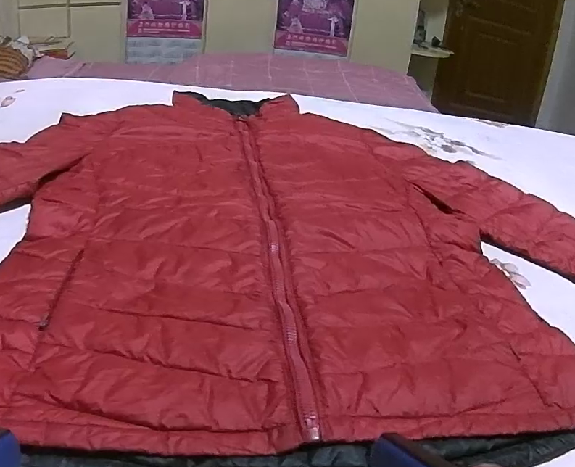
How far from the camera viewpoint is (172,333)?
1.085ft

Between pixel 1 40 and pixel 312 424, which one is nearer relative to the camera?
pixel 312 424

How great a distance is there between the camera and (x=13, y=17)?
2247mm

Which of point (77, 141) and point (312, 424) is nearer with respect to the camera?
point (312, 424)

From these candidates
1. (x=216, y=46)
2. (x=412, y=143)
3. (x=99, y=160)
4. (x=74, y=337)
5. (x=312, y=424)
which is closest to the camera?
(x=312, y=424)

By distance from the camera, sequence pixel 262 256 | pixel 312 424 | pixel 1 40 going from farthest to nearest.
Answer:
pixel 1 40
pixel 262 256
pixel 312 424

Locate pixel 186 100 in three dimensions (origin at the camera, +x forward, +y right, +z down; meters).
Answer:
(0.726, -0.133, -0.185)

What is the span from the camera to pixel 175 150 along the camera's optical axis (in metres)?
0.597

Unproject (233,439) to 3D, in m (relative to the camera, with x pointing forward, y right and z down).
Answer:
(0.268, -0.026, 0.107)

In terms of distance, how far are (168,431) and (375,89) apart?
1.873m

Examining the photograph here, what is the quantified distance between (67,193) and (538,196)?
0.535 metres

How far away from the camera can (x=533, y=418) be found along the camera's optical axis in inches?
11.95

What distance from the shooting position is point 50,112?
27.69 inches

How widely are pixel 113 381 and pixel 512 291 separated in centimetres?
33.1

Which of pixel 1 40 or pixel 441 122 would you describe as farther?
pixel 1 40

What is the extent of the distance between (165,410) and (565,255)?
446 millimetres

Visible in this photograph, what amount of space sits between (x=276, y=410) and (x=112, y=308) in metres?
0.142

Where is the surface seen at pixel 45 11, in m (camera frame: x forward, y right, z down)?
(2.346, -1.133, -1.136)

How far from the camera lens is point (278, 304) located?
372 mm

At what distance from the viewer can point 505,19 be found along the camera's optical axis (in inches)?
116.62

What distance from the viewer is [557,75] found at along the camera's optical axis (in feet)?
10.332

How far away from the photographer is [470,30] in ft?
9.797

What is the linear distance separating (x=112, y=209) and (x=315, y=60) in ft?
6.361
